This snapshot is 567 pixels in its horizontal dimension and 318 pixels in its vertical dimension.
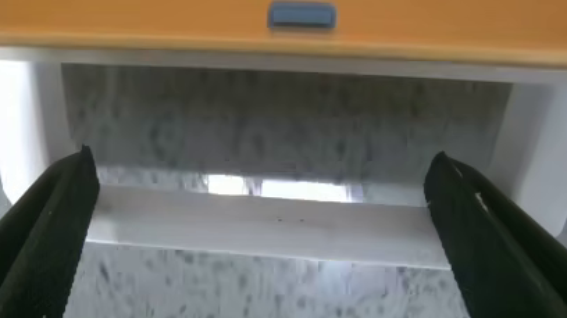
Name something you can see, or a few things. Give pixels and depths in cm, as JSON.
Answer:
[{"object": "handle bar", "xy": [264, 224], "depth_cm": 12.8}]

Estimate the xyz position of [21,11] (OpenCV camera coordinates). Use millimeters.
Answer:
(-78, -44, 128)

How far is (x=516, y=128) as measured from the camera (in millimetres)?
137

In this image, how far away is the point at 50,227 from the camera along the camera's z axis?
83mm

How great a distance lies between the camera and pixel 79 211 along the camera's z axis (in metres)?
0.101

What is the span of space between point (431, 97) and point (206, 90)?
7.0 centimetres

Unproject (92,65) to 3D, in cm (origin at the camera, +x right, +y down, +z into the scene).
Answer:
(-6.2, -3.0, 14.2)

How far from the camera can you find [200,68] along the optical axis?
0.470 ft

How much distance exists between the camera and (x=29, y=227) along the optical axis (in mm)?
83

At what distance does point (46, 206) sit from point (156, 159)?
6.7cm

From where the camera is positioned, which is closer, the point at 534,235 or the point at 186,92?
the point at 534,235

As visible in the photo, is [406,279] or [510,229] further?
[406,279]

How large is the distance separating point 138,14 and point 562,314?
0.398 ft

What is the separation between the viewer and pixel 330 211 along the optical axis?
0.438ft

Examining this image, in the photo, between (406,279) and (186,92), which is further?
(406,279)

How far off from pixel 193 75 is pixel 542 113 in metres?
0.097

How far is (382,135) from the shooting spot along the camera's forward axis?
0.493 ft

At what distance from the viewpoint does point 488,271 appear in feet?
0.315
